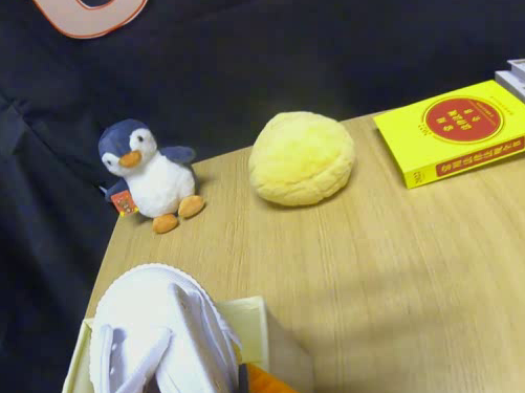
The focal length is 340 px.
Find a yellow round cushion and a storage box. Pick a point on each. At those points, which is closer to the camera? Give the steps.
Yellow round cushion: at (301, 159), depth: about 45.1 cm
Storage box: at (269, 340), depth: about 22.3 cm
Depths: 22.3 < 45.1
Closer to the camera: storage box
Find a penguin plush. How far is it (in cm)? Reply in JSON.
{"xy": [151, 173], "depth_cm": 55.7}
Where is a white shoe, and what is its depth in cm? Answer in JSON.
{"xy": [165, 356], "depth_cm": 11.7}
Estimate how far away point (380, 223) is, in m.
0.44
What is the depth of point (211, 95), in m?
0.70
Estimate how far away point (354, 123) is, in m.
0.60
